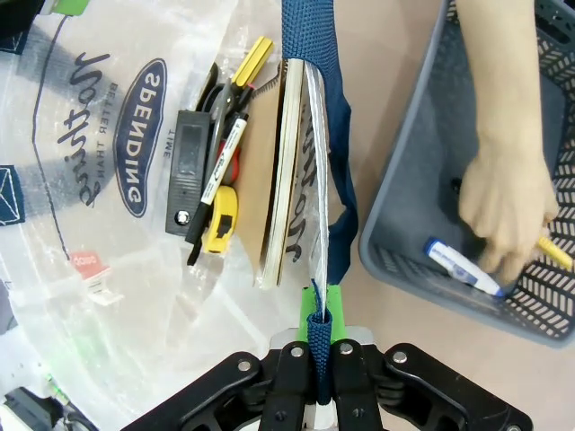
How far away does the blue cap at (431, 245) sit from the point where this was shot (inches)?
12 in
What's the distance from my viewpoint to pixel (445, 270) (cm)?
32 cm
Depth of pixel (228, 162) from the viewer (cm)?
30 cm
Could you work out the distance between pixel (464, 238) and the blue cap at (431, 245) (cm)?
5 cm
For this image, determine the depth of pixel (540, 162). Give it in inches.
8 in
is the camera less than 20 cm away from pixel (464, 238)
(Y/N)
N
